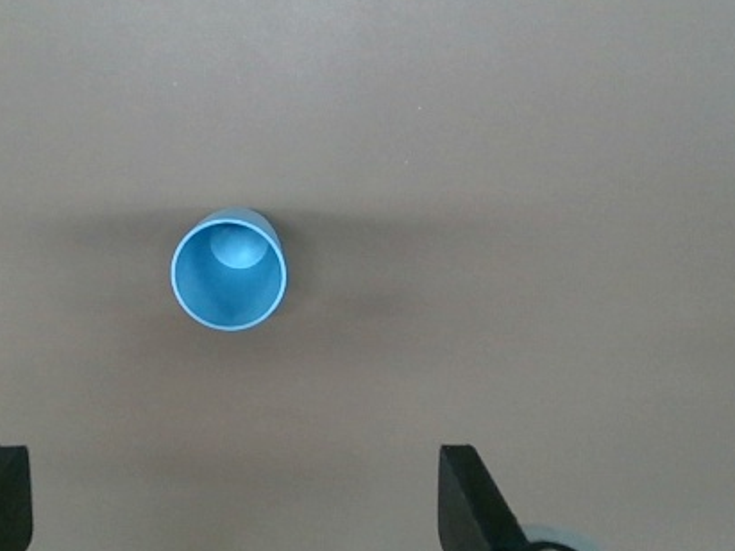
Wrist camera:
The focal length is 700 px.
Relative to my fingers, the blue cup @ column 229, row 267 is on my left.
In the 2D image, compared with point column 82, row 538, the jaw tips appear higher.
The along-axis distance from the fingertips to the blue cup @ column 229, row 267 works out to 403 mm.
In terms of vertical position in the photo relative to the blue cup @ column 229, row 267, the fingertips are further down.
